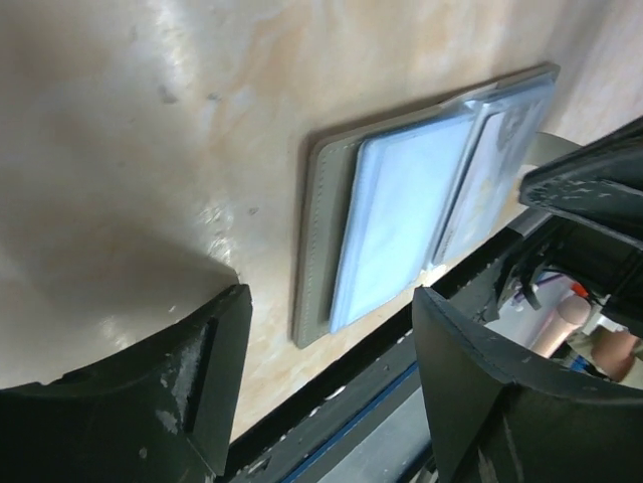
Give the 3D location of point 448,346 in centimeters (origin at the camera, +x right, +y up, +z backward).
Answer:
(2.9, -2.4, -10.0)

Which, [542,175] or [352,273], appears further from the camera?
[542,175]

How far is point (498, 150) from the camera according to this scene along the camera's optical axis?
0.204 m

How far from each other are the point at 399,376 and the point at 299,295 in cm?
20.1

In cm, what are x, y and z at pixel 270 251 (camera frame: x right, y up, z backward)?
(-1.7, -0.3, -15.0)

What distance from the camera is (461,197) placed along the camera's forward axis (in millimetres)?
207

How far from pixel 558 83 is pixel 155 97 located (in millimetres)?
221

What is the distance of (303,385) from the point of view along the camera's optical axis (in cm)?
25.5

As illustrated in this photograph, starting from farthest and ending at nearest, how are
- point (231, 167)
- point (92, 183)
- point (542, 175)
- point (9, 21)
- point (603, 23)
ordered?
point (603, 23)
point (542, 175)
point (231, 167)
point (92, 183)
point (9, 21)

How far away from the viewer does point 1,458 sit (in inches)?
1.70

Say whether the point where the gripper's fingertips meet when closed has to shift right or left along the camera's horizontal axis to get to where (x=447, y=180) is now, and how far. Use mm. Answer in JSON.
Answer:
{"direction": "right", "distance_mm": 53}

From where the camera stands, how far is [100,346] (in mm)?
123

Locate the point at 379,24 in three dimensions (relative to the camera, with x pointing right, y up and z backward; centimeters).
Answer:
(1.7, 6.2, -12.4)

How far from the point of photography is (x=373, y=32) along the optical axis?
0.408ft

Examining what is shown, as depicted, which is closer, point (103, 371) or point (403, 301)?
point (103, 371)

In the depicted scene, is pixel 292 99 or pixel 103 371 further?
pixel 292 99

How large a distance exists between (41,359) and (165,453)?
0.058 metres

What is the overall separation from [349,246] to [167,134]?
85mm

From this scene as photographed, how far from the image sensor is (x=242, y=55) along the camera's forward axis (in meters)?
0.102

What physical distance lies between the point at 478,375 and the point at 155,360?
61 mm

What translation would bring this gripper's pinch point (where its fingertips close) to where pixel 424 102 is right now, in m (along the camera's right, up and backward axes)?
(0.036, 0.071, -0.011)

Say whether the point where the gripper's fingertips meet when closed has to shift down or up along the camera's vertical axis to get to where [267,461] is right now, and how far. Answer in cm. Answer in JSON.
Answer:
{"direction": "down", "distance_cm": 11.3}

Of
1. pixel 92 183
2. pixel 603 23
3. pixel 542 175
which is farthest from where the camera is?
pixel 603 23

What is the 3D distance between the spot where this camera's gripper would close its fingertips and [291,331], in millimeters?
50

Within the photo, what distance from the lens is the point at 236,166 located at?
4.69 inches

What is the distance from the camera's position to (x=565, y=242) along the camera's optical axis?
1.316 ft

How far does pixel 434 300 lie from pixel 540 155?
16.9cm
